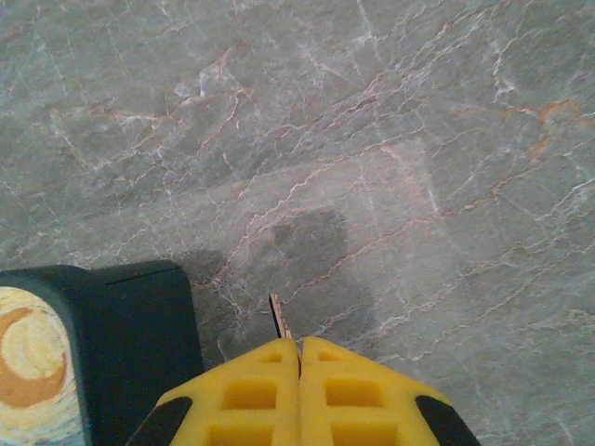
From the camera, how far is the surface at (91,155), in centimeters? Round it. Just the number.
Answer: 15
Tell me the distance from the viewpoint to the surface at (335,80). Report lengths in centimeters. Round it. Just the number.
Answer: 15
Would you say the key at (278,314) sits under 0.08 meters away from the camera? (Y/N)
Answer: N.
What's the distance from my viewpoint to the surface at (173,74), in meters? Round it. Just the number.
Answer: 0.15
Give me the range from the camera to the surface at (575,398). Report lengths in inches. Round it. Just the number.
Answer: 6
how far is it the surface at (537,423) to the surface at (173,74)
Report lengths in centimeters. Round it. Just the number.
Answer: 21
